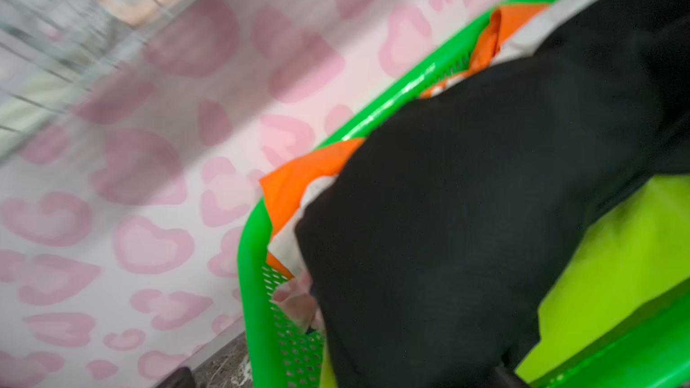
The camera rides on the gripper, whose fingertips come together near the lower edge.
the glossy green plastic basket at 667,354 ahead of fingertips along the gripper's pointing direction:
1.7 cm.
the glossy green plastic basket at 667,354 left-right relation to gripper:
Right.
